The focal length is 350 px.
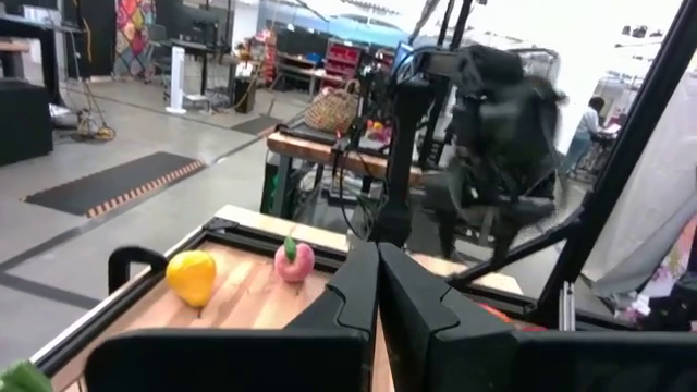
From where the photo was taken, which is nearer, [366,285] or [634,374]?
[634,374]

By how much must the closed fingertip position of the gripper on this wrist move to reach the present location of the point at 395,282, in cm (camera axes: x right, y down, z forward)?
(0.0, 0.0, -2.8)

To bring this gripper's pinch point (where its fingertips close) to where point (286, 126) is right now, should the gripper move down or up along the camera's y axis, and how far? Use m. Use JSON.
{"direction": "up", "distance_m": 0.414}

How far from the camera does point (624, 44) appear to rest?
13.286ft

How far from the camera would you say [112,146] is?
3470mm

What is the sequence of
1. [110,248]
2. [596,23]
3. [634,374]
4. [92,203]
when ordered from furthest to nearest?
[596,23] → [92,203] → [110,248] → [634,374]

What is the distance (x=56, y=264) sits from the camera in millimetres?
1806

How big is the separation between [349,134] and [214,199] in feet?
5.009

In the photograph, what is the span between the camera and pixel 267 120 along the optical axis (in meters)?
5.743

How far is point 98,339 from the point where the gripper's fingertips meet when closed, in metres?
0.535

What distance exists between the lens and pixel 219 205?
279.5 cm

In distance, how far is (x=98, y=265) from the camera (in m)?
1.875

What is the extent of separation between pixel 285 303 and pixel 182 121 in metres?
4.888

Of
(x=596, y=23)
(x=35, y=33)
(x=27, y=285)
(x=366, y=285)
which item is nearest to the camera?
(x=366, y=285)

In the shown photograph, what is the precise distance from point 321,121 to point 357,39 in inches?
142.28

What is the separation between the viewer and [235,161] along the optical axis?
3.809 m

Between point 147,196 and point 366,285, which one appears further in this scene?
point 147,196

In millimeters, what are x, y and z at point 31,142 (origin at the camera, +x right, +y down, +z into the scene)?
(-2579, -458, 2813)

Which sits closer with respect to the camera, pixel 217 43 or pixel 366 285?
pixel 366 285

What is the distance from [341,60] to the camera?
521.5 cm

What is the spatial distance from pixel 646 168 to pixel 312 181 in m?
2.543

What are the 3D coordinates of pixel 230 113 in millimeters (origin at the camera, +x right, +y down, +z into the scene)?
(-1932, -1365, 5645)

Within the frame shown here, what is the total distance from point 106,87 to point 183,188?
3.639 meters

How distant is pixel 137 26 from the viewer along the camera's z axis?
529.0cm

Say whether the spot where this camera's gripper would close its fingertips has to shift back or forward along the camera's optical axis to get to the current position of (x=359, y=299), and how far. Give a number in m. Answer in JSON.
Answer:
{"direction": "back", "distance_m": 0.041}

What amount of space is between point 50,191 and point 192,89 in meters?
3.536

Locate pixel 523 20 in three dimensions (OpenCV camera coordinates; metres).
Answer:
(2.158, -2.236, 4.368)
